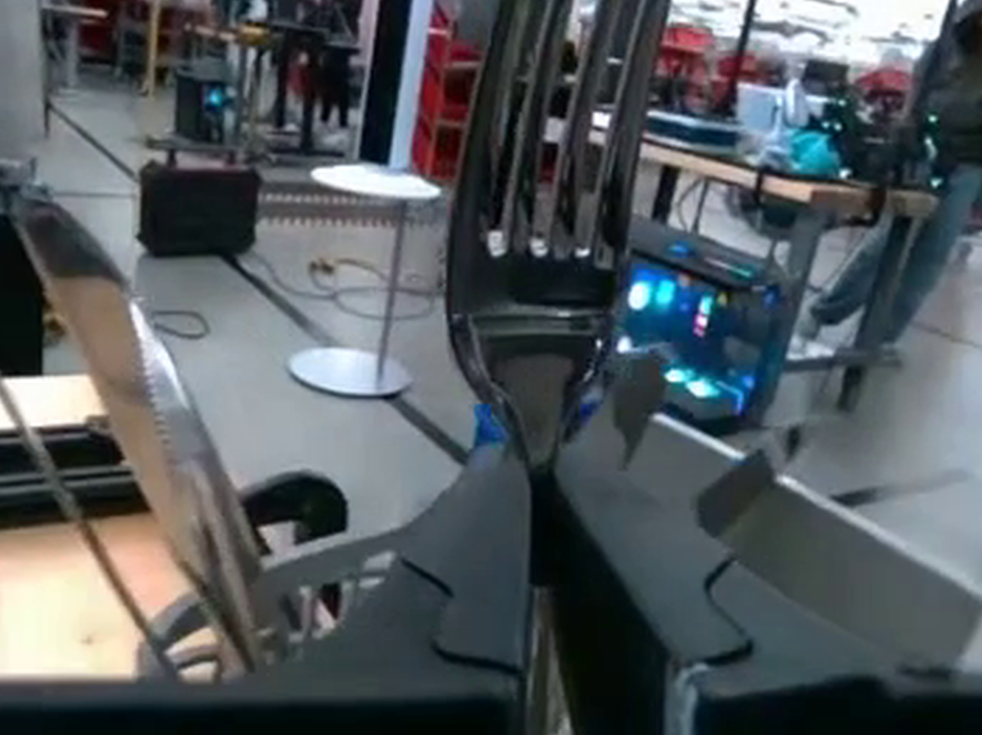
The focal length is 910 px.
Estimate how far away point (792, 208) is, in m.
3.01
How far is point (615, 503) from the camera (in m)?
0.09
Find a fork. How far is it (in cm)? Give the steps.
Location: (537, 239)
Edges: (461, 169), (630, 197)
Size in the image = √((630 - 461)² + (197 - 169)²) = 171 px
Actual size ≈ 2.3 cm
Distance from the camera = focal length × actual size / size in the image = 910 × 2.3 / 171 = 12.2 cm
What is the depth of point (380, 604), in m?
0.07
